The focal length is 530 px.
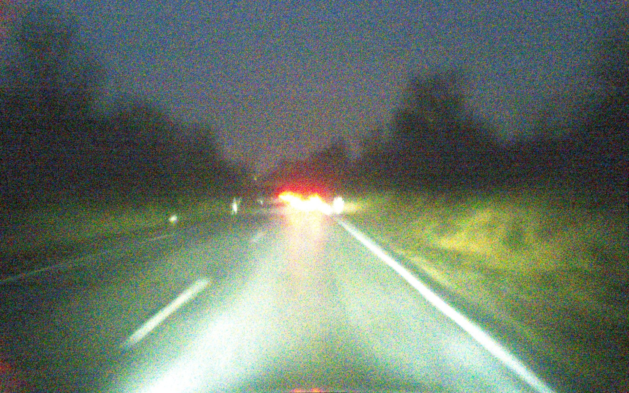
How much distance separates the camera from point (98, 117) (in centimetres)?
2927

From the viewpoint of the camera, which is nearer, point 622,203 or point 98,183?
point 622,203

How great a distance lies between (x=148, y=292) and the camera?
8.32 metres

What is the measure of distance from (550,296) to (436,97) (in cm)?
2800

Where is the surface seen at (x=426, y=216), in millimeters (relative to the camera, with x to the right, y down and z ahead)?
(5244, 1079, 25923)

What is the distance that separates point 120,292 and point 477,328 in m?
5.38

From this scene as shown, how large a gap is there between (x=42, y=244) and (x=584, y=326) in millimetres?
16354

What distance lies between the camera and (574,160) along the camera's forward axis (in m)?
15.3

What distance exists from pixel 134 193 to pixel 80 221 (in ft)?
34.9

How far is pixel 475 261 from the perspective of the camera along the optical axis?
13516 millimetres

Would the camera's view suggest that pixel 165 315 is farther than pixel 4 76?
No

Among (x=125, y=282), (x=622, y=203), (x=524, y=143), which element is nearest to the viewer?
(x=125, y=282)

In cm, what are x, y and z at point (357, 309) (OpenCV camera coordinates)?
(51, 147, 706)

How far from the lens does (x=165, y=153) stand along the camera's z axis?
41480 millimetres

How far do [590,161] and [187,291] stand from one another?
11.7 m

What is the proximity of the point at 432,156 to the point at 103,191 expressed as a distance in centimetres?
1967

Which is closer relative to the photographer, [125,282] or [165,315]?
[165,315]

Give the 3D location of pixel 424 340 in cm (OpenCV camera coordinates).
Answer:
(112, 150, 566)

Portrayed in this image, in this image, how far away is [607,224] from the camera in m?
11.9

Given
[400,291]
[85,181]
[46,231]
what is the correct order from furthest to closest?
[85,181] > [46,231] > [400,291]

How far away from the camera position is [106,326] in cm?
622

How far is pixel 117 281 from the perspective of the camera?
919cm

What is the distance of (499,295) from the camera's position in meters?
8.18
